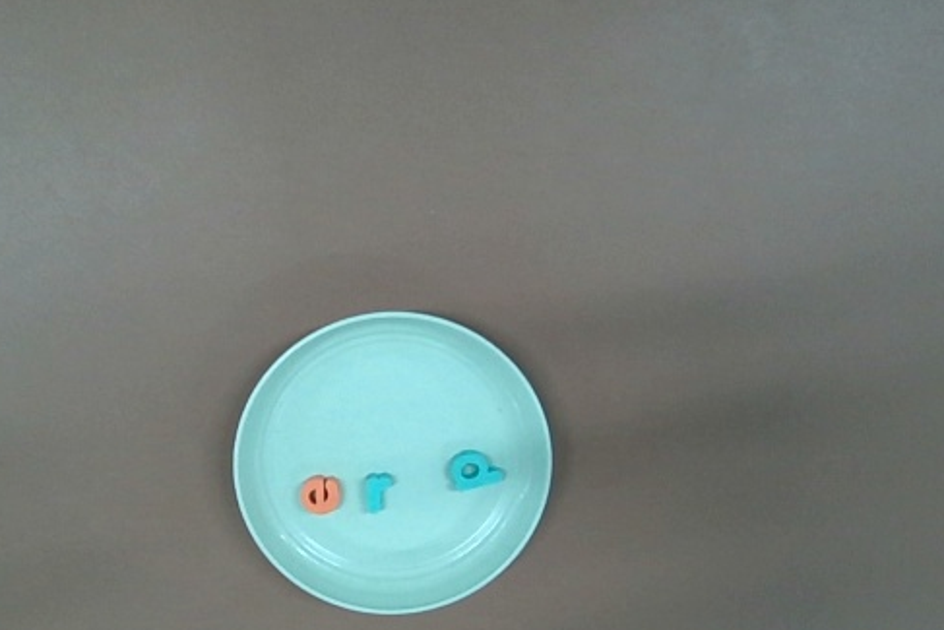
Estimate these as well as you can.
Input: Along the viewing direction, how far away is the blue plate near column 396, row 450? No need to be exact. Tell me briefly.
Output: The depth is 49 centimetres.
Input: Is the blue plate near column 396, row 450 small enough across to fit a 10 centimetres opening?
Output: No
